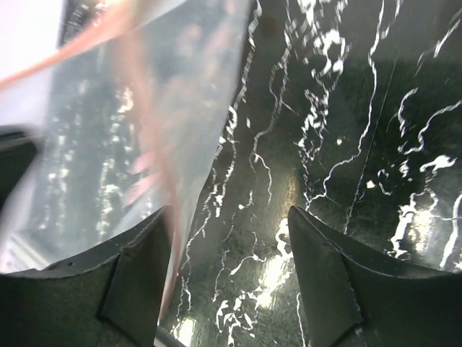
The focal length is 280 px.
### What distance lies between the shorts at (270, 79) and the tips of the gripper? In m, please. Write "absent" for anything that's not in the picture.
absent

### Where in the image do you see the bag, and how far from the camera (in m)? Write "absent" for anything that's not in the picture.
(138, 130), 0.417 m

